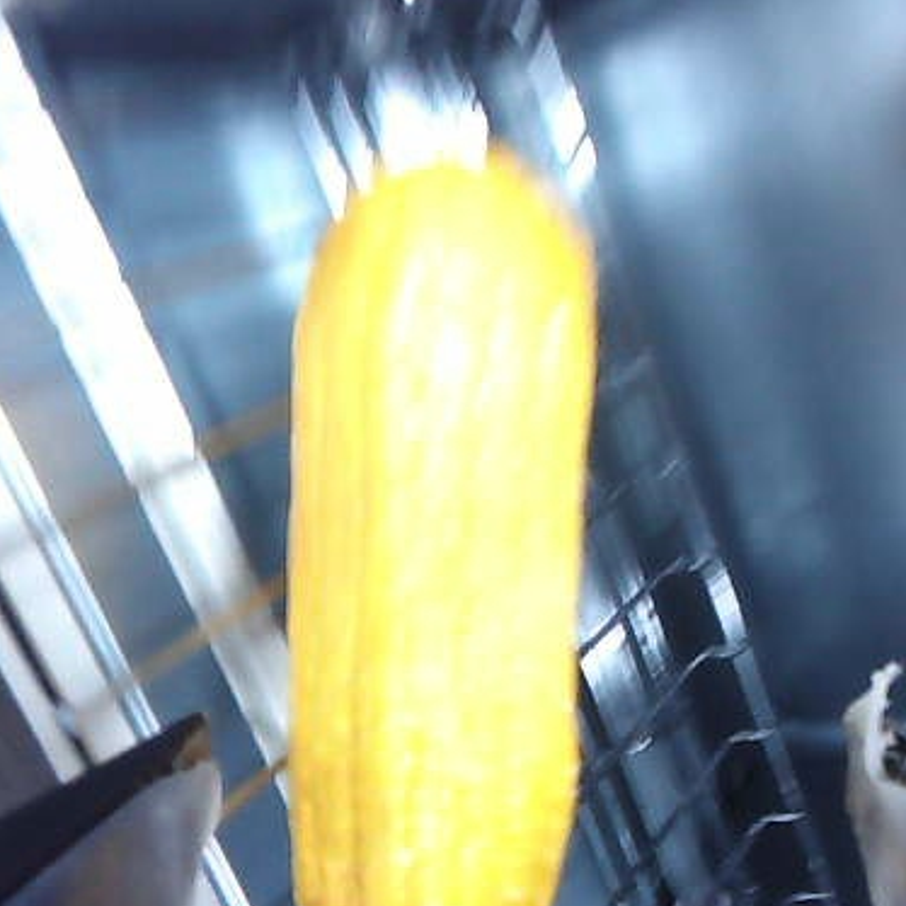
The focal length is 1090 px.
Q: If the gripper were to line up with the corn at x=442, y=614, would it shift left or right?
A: Left.
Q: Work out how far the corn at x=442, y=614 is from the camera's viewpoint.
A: 154 mm.
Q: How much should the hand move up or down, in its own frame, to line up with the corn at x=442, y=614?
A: Up 6 mm.
